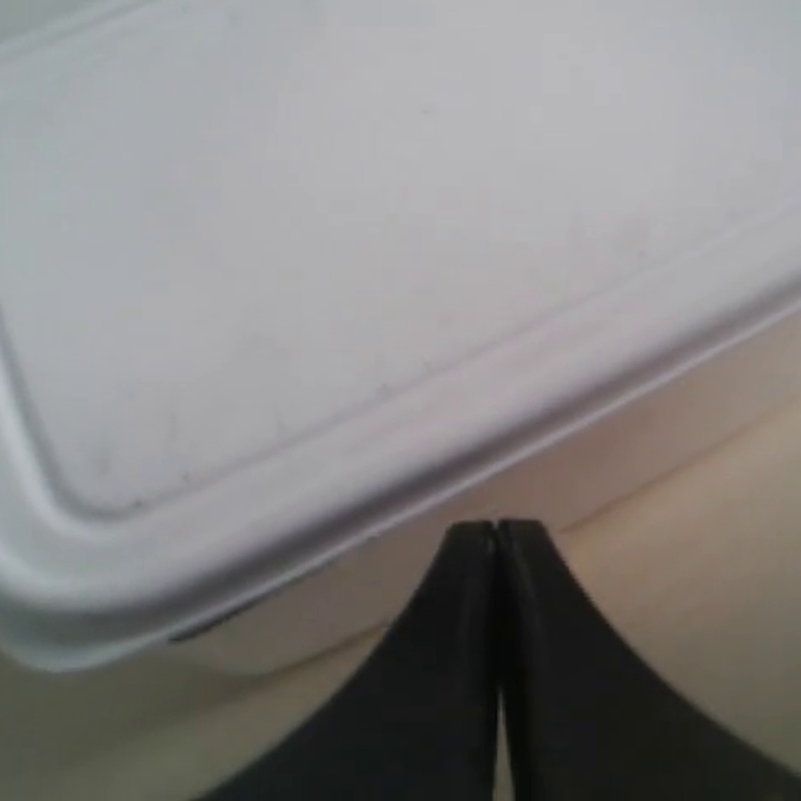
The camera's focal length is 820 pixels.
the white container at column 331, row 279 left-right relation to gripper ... Left
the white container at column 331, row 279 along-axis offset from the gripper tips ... 1.7 centimetres
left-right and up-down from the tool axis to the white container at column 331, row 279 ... Left 2.5 centimetres, then up 4.1 centimetres
